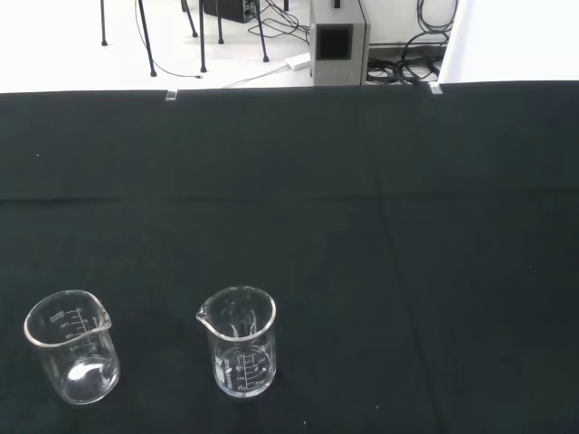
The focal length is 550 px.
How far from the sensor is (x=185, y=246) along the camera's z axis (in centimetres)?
72.1

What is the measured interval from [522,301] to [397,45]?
86.68 inches

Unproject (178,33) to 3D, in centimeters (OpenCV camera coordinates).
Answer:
(-60.5, -99.0, 297.0)

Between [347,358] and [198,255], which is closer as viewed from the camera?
[347,358]

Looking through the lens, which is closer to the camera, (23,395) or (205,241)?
(23,395)

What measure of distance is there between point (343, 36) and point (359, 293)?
1.72 metres

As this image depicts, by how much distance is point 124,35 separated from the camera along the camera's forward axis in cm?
292.9

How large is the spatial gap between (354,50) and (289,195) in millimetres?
1567

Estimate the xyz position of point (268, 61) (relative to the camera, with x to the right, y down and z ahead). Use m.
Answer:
(-0.117, -0.770, 2.727)

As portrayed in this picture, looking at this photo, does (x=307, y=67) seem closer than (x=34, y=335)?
No

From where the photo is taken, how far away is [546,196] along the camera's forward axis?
0.81m

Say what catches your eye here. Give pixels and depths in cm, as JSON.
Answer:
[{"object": "grey box", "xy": [336, 41], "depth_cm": 219.2}]

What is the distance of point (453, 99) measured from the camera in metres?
1.03

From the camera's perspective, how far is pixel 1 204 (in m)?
0.78

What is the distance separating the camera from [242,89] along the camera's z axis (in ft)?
3.46

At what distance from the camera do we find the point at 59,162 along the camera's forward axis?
861 millimetres

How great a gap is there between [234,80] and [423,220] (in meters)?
1.96

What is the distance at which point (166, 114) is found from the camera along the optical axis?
3.209 ft
